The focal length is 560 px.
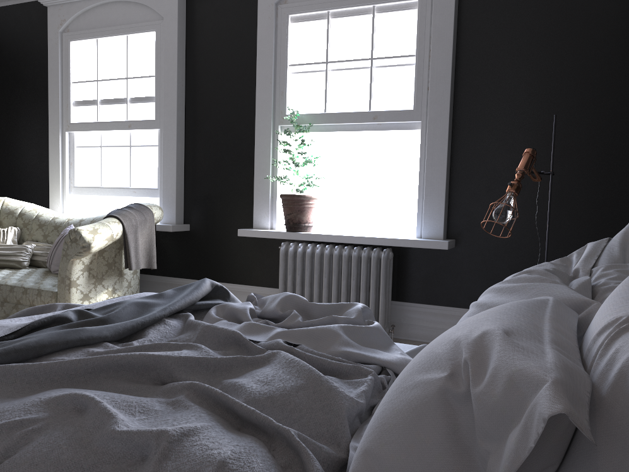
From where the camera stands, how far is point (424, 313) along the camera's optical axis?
489cm

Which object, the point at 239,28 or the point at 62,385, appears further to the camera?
the point at 239,28

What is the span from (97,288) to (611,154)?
13.8 feet

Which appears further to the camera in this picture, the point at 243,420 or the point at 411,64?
the point at 411,64

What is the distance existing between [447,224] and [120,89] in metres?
3.81

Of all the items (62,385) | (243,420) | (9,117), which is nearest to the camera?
(243,420)

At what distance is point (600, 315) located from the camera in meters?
1.15

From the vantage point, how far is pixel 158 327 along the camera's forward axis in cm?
221

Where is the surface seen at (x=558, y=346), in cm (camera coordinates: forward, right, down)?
(102, 44, 20)

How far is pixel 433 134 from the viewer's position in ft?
15.3

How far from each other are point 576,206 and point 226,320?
10.5 ft

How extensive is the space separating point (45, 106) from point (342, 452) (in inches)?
262

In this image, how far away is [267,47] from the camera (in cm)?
528

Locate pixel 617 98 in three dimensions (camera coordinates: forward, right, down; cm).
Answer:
(423, 228, -104)

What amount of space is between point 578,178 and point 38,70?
6.05 meters

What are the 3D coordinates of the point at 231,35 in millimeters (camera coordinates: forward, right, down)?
(5594, -821, -1996)

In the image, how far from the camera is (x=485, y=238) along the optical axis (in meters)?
4.67

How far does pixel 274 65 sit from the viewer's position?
17.3ft

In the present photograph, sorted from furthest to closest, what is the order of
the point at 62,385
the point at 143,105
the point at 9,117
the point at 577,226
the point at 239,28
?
the point at 9,117 → the point at 143,105 → the point at 239,28 → the point at 577,226 → the point at 62,385

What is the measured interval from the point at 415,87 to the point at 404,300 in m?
1.85

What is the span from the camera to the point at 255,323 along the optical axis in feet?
7.02

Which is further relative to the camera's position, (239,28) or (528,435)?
(239,28)

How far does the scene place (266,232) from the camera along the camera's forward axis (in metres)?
5.20
